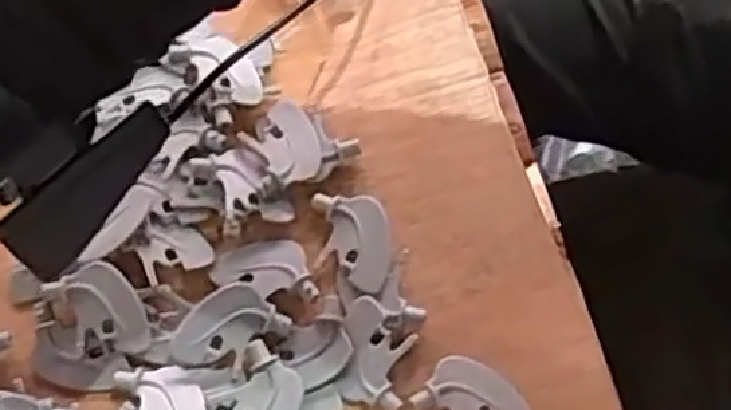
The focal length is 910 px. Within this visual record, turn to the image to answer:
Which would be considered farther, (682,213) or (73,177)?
(682,213)

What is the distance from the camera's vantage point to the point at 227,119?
1.363 feet

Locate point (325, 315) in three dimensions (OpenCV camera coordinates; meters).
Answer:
(-0.017, 0.047, 0.386)

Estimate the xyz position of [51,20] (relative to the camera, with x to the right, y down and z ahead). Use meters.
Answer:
(-0.094, -0.055, 0.269)

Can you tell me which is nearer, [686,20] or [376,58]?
[376,58]

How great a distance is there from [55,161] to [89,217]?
0.91 inches

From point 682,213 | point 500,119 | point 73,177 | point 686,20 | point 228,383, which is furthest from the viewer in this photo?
point 682,213

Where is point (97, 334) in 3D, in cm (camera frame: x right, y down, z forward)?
(-11.4, 5.5, 38.2)

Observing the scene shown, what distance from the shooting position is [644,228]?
703mm

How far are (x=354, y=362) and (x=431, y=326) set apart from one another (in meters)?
0.037

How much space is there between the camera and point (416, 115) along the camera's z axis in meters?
0.431

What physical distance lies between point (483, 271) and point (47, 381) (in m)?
0.195

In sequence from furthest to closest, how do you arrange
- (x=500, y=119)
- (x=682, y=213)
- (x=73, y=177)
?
(x=682, y=213), (x=500, y=119), (x=73, y=177)

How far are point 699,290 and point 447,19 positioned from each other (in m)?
0.351

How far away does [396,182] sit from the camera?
0.419 metres

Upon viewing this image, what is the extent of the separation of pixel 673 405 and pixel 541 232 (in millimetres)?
317

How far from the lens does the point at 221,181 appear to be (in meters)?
0.405

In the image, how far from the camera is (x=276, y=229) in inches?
16.06

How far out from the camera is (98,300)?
1.268 ft

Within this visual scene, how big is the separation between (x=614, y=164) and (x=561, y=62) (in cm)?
15.9

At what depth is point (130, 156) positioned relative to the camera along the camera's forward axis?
0.314 metres

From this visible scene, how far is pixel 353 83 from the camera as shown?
43.7cm
